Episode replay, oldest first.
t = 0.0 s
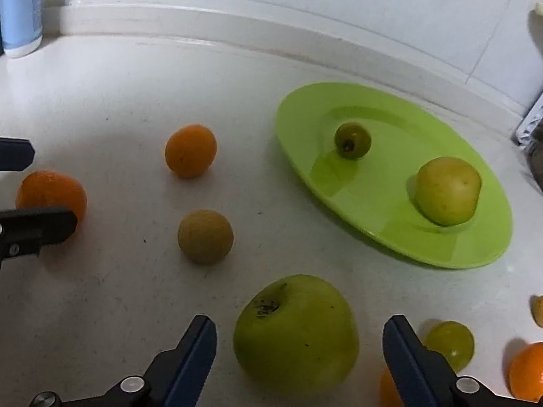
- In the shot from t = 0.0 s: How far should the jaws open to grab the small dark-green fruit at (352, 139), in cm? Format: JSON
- {"answer_cm": 2.8}
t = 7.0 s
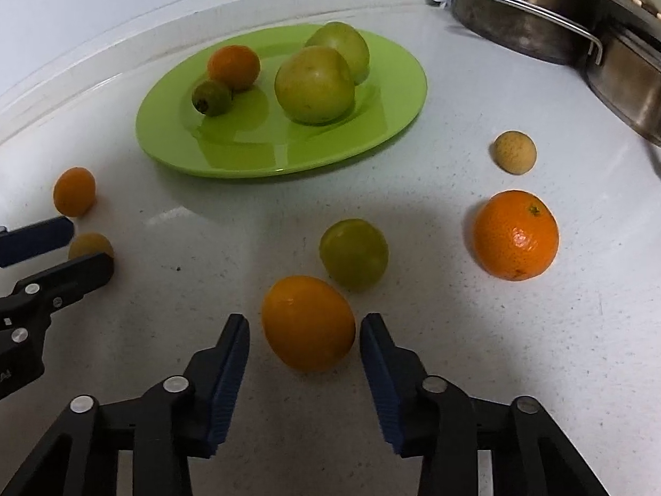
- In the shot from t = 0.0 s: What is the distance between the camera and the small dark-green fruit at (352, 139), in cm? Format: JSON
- {"answer_cm": 23.2}
